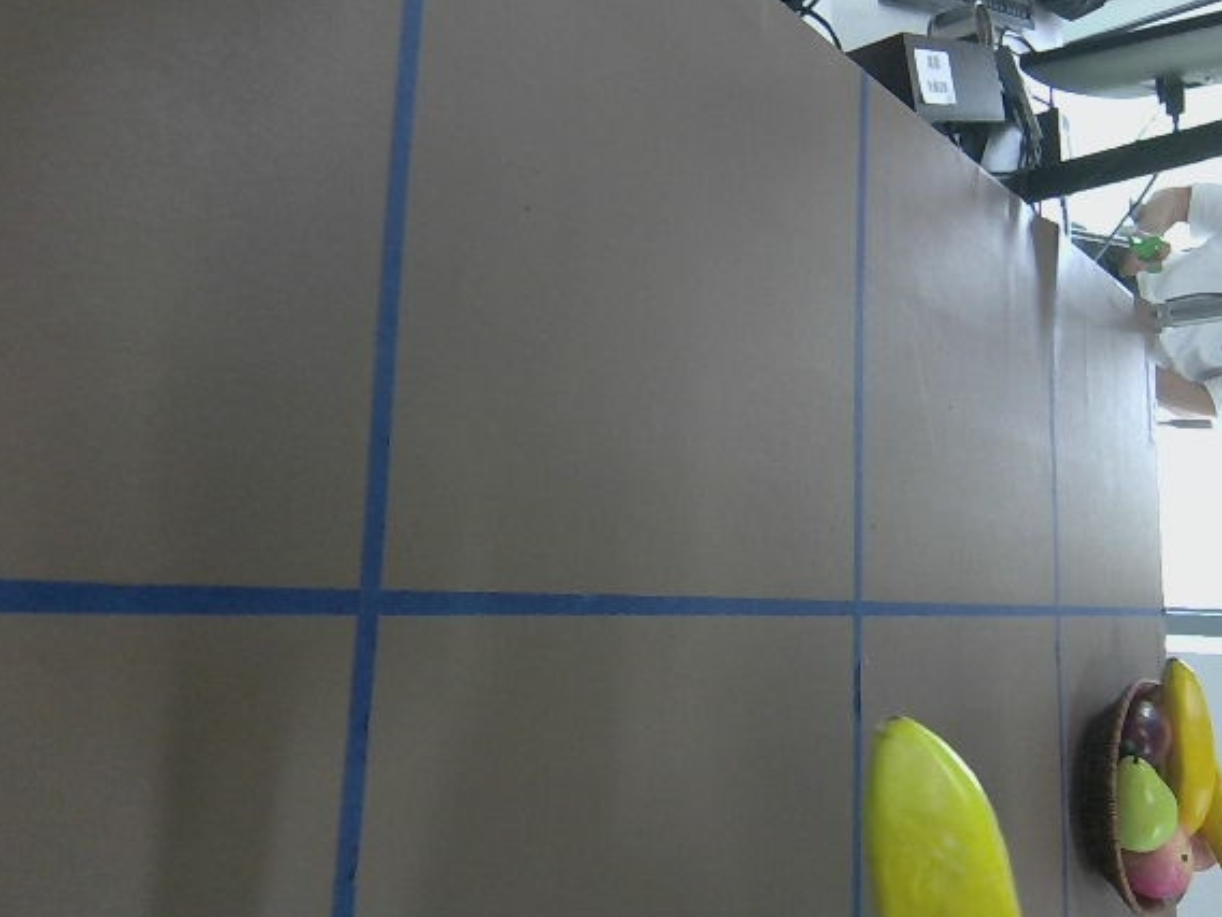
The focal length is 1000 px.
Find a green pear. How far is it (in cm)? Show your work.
Position in the image: (1145, 799)
Opposite edges: (1147, 763), (1147, 851)
Size in pixels = 851 - 763 = 88 px
True size ~ 7.9 cm
Depth = focal length * true size / size in pixels = 1000 * 7.9 / 88 = 89.8 cm
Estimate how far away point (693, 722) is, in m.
0.540
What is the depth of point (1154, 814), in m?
0.926
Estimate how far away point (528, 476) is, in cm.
46.1
